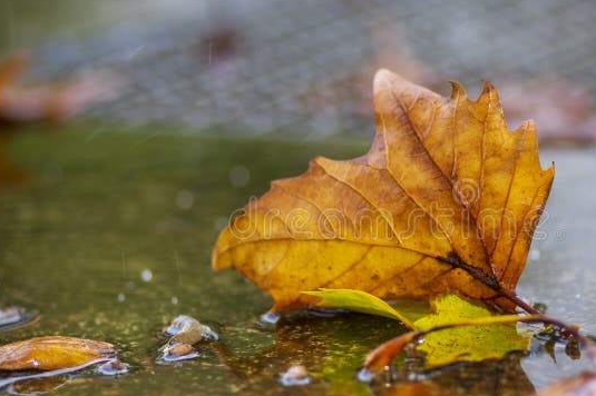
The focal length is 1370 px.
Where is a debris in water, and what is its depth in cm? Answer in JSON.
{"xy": [38, 360], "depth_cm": 37.8}
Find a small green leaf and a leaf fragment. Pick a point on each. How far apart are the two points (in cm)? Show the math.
Small green leaf: pixel (357, 303), depth ~ 38.6 cm
Leaf fragment: pixel (402, 207), depth ~ 39.7 cm
Gap across the image ~ 3.0 cm
Depth gap = 39.7 - 38.6 = 1.1 cm
Total distance = sqrt(gap across the image**2 + depth gap**2) = sqrt(3.0**2 + 1.1**2) = 3.2 cm
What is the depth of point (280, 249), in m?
0.401
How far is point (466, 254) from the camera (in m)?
0.395
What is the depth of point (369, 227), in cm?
39.7
